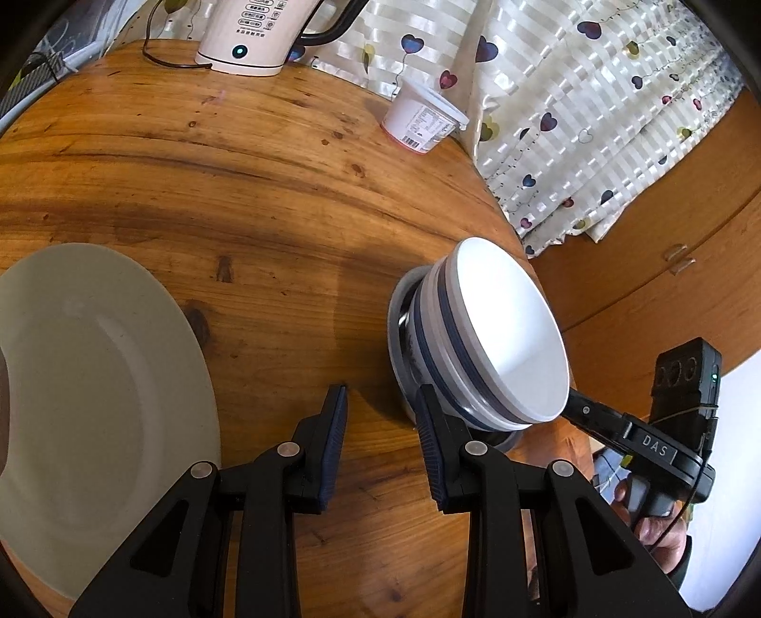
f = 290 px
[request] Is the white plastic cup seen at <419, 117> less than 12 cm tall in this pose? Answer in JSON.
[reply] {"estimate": true}
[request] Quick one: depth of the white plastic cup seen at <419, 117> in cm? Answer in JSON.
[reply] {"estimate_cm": 32.9}
